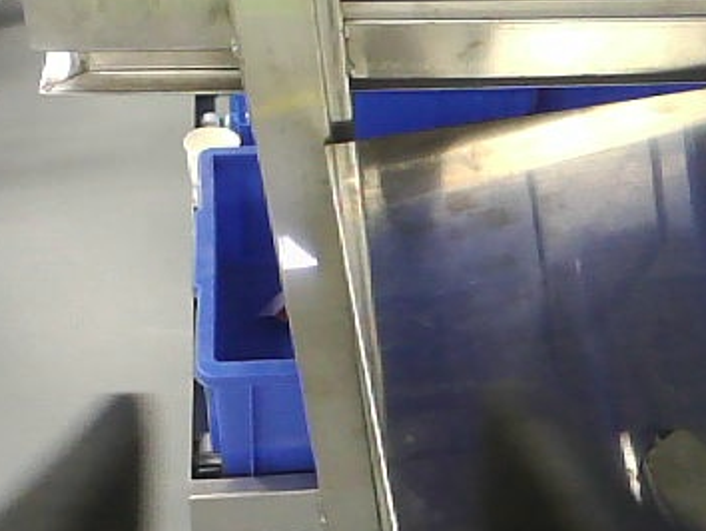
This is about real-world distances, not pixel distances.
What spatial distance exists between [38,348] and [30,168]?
0.552 m

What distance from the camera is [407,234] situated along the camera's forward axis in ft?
1.744

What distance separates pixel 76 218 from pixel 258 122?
139.6 cm

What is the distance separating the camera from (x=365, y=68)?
602 millimetres

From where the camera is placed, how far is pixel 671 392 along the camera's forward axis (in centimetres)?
43.3

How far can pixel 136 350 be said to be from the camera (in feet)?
5.320

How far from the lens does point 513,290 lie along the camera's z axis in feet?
1.606

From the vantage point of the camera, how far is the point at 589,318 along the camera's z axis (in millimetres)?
470

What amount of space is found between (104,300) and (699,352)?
1405 millimetres

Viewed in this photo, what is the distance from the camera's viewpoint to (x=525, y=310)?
18.85 inches

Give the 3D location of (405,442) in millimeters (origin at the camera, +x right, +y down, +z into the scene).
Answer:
(22, 75, 425)

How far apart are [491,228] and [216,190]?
2.081ft

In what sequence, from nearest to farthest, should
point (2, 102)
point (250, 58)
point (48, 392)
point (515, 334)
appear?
point (515, 334) < point (250, 58) < point (48, 392) < point (2, 102)

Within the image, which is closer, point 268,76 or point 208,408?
point 268,76

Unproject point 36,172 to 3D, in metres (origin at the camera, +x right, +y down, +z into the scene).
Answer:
(-0.665, -0.195, 2.040)

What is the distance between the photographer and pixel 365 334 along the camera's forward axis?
480 millimetres

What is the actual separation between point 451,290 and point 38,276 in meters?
1.434

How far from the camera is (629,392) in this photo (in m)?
0.435

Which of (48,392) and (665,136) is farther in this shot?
(48,392)

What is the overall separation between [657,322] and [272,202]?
266 mm

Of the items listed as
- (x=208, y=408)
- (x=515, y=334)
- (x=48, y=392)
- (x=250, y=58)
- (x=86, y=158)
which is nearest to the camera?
(x=515, y=334)

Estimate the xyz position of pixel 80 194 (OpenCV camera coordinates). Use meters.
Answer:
(-0.550, -0.143, 1.964)

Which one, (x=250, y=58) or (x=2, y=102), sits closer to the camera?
(x=250, y=58)
